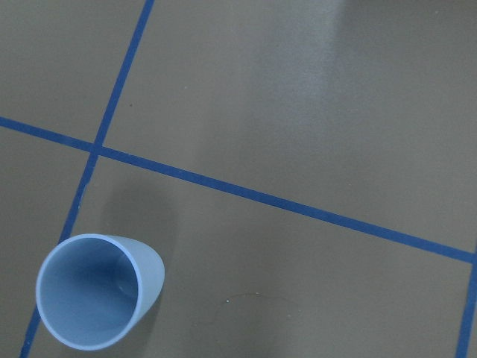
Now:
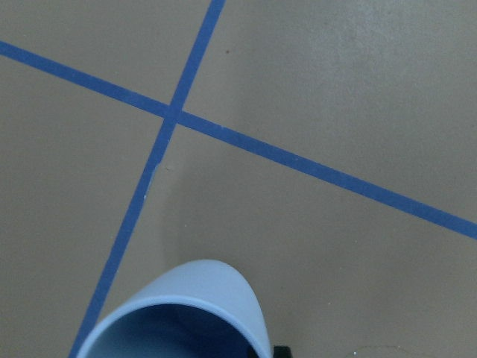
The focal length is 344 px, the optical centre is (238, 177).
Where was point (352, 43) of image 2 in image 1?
[212, 94]
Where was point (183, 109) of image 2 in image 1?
[103, 145]
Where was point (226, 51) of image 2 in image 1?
[130, 105]
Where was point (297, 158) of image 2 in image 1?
[180, 171]
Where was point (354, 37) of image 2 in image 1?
[213, 90]
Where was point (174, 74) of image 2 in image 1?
[96, 122]
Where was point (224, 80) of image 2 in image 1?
[130, 124]
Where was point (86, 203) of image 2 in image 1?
[38, 215]
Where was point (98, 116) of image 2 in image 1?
[45, 155]
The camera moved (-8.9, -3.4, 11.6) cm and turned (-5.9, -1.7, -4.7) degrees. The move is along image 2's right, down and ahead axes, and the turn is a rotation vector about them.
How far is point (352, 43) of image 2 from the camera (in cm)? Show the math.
Match in image 1: (212, 94)
Lens distortion: small
With the camera's turn undone = (212, 94) rotated by (5.9, 1.7, 4.7) degrees = (230, 54)
Shift in x = 230 - 352 = -122 px
Pixels from centre = 230 - 238 = -8 px
Depth = (focal length * move right - pixels from centre * move ahead) / shift = (344 * (-8.9) - (-8) * 11.6) / (-122) = (-3061.6 - (-92.8)) / (-122) = -2968.8 / (-122) = 24.3 cm
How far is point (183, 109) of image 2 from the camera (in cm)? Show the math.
Match in image 1: (103, 145)
Lens distortion: small
With the camera's turn undone = (103, 145) rotated by (5.9, 1.7, 4.7) degrees = (117, 99)
Shift in x = 117 - 183 = -66 px
Pixels from centre = 117 - 238 = -121 px
Depth = (focal length * move right - pixels from centre * move ahead) / shift = (344 * (-8.9) - (-121) * 11.6) / (-66) = (-3061.6 - (-1403.6)) / (-66) = -1658 / (-66) = 25.1 cm
